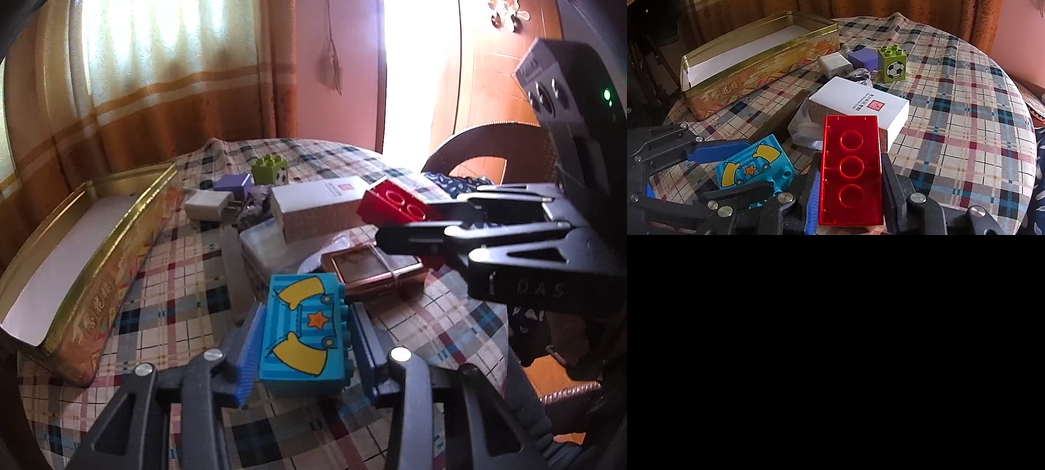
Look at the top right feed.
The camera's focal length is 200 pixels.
**Question:** The glossy red plastic brick @ (x=850, y=171) — how wide is it in reality?
**Answer:** 0.031 m

**Question:** Give me the depth of the open gold tin box @ (x=767, y=73).
A) 0.287 m B) 0.519 m
**Answer:** A) 0.287 m

**Question:** At what distance from the camera does the glossy red plastic brick @ (x=850, y=171) appear?
A) 0.146 m B) 0.103 m C) 0.296 m D) 0.208 m
**Answer:** B) 0.103 m

